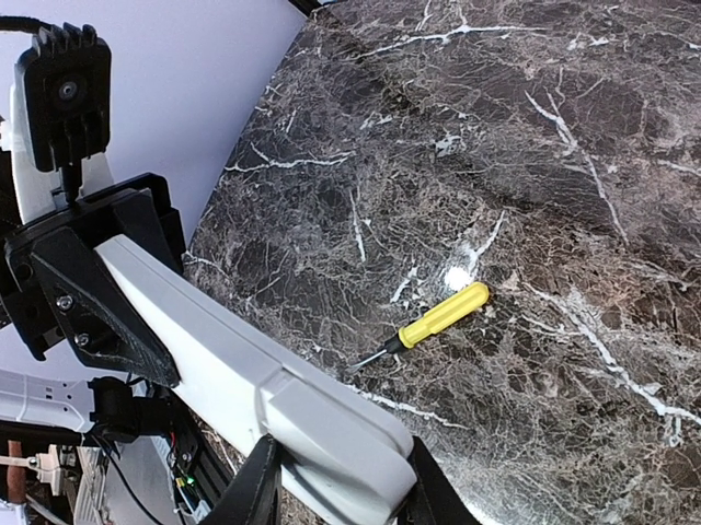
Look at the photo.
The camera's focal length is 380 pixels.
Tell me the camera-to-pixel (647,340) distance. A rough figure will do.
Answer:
Approximately 20 cm
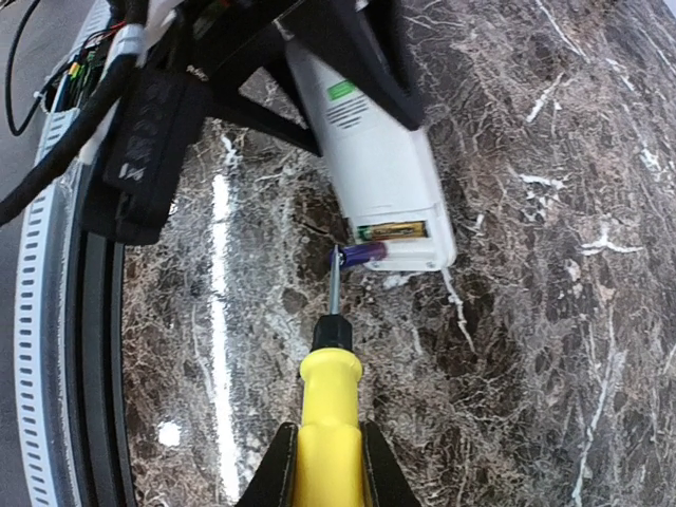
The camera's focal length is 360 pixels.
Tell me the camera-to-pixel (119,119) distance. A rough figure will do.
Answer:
Approximately 8 cm
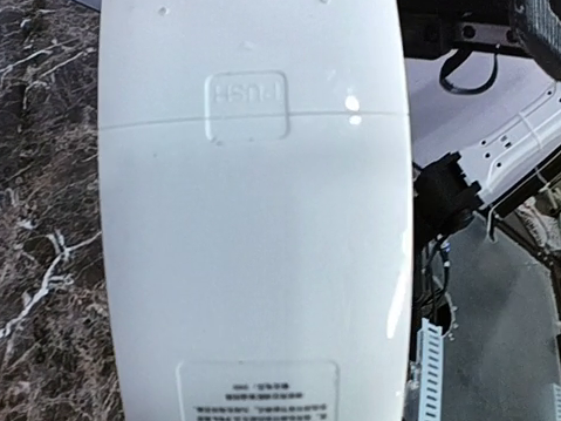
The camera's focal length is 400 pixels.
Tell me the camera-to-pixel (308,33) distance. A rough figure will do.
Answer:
Approximately 6 cm
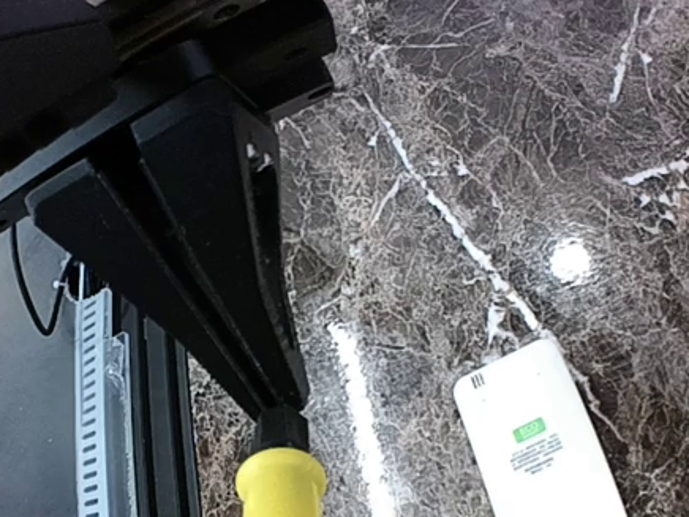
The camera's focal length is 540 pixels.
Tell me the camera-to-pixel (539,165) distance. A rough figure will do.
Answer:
Approximately 29 cm
